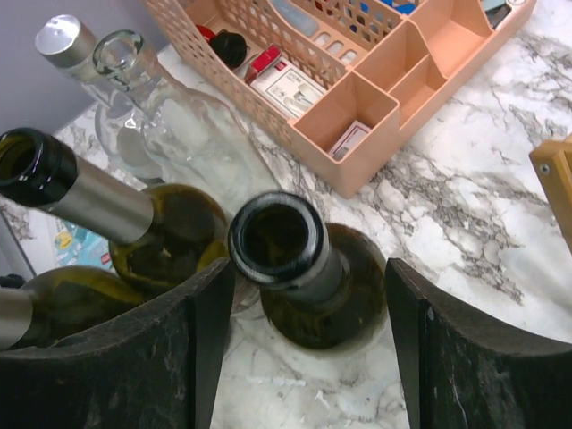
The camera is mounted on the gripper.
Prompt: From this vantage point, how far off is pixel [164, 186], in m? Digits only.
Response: 0.239

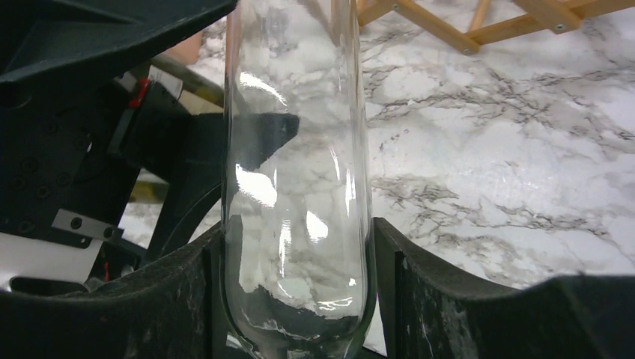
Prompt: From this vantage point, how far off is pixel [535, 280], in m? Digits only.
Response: 0.339

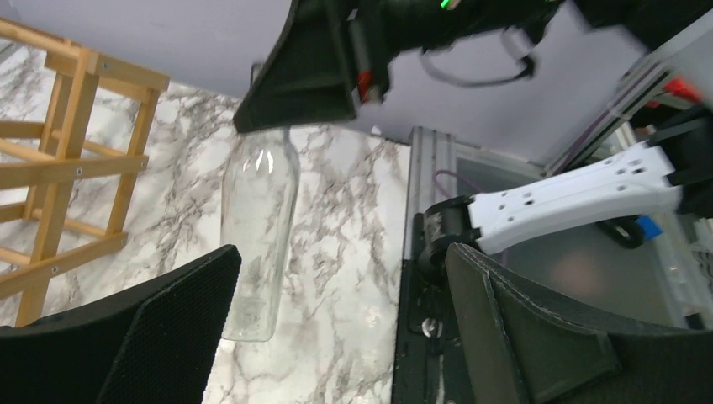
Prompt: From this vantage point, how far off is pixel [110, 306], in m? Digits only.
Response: 0.084

